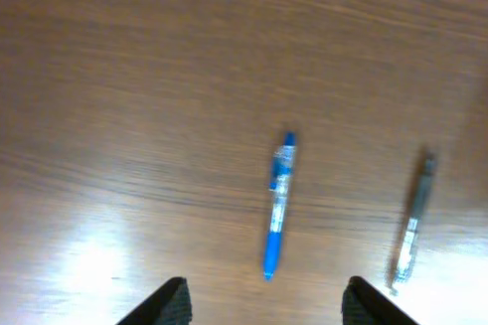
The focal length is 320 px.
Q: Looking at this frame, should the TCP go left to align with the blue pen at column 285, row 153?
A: no
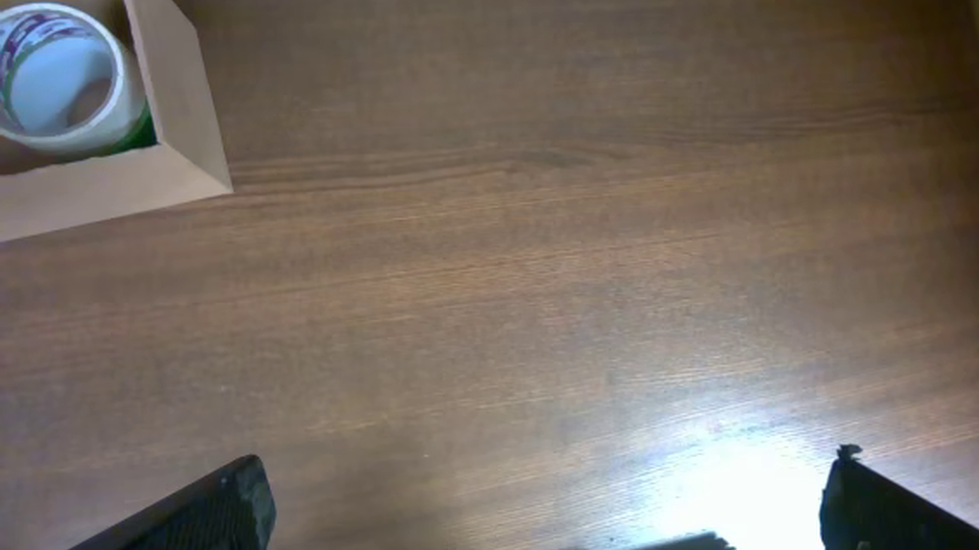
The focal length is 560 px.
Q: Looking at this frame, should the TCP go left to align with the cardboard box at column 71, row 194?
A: yes
